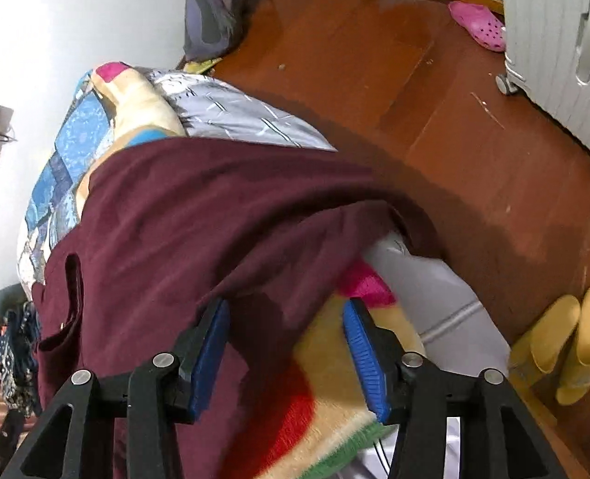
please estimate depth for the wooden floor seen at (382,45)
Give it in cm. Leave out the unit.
71.4
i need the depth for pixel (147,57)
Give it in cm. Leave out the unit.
115.1
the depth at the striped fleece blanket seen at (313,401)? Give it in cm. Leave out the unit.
11.1
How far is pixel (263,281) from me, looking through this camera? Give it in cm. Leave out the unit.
12.8
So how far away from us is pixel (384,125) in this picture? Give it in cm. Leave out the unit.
68.5
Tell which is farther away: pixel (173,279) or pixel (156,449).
pixel (173,279)
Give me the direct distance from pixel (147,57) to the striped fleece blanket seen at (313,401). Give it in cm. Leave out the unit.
167.7
